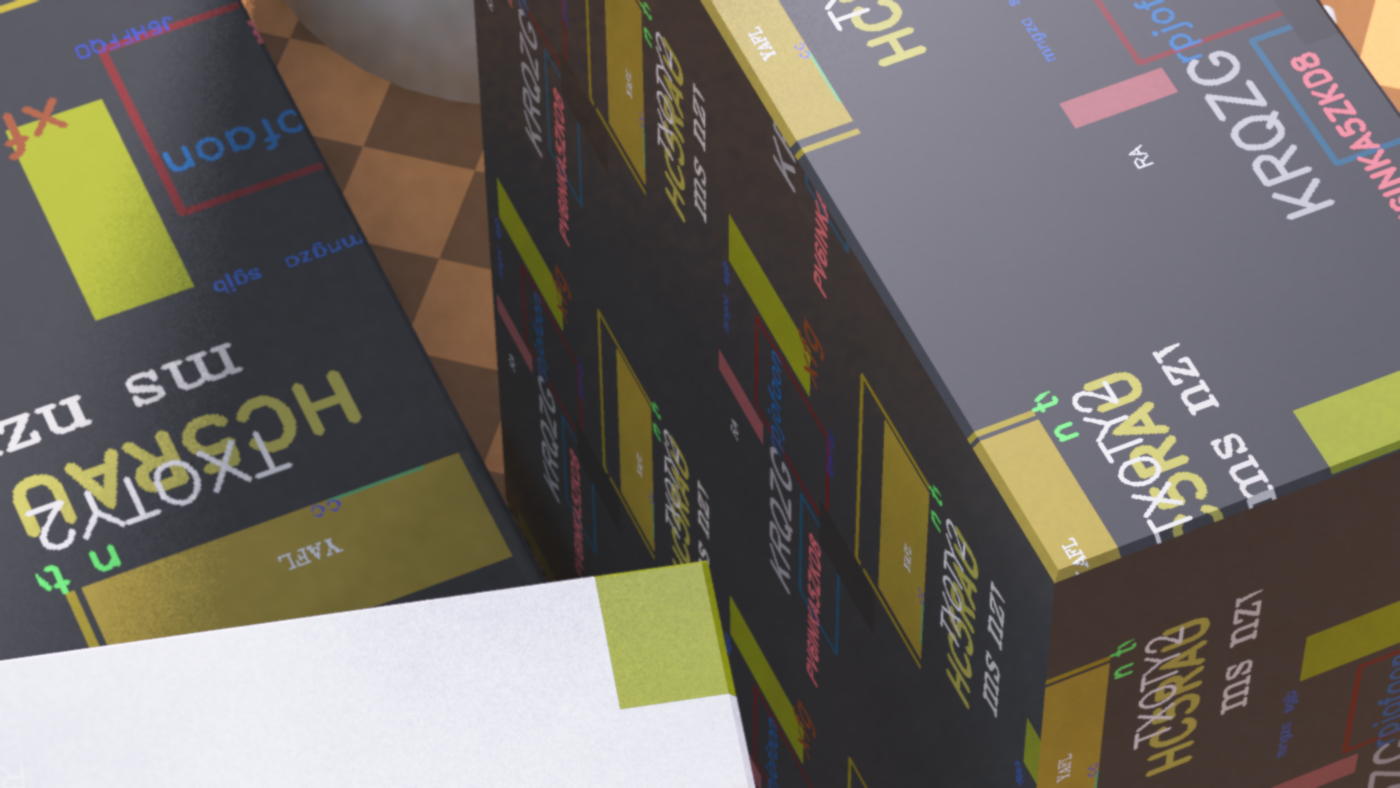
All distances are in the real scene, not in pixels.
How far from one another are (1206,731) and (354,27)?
286 millimetres

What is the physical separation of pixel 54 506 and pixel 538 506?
7.0 cm

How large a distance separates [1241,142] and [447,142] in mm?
266

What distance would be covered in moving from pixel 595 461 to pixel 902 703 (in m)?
0.114

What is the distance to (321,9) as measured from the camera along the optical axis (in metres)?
0.784

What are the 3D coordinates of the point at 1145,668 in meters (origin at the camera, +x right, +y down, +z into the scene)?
(0.047, 0.029, 0.518)

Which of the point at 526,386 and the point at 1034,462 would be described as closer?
the point at 1034,462

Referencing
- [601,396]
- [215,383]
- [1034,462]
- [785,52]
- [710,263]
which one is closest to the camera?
[1034,462]

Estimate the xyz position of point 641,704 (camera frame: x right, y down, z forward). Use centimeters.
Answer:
(-0.6, 3.3, 52.4)

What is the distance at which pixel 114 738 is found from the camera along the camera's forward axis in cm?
52.2

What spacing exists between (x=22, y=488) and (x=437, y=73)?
11.3cm

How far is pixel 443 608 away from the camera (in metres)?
0.532

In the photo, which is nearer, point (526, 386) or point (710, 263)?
point (710, 263)

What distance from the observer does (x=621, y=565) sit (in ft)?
2.220

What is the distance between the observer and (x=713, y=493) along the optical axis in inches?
24.21

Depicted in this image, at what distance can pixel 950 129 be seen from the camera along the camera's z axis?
1.747 ft

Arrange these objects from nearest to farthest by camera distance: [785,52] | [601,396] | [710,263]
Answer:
[785,52] < [710,263] < [601,396]

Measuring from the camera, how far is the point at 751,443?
0.589 meters

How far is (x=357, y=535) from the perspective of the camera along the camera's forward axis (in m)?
0.699

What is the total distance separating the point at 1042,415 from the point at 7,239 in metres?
0.265

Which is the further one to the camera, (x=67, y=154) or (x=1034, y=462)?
(x=67, y=154)

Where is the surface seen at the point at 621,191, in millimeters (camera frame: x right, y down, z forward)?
(-10, -25, 607)

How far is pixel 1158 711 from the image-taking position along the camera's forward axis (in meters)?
0.526
